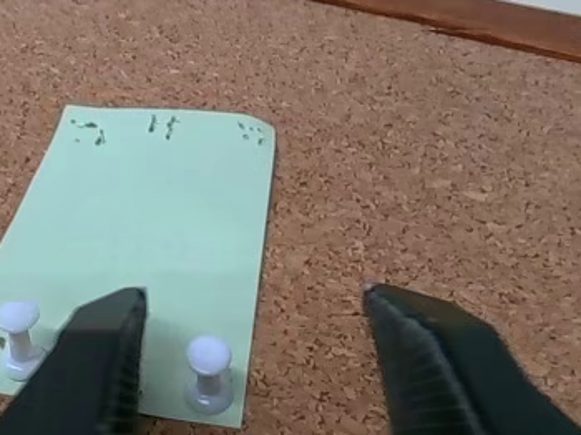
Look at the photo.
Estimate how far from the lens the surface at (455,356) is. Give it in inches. 2.9 in
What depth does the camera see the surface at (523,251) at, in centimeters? 13.1 cm
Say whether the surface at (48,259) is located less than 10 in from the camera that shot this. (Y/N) Y
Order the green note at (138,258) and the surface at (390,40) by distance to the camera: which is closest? the green note at (138,258)
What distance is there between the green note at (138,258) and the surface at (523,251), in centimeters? 7.3 cm
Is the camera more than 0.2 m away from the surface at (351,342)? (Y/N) N
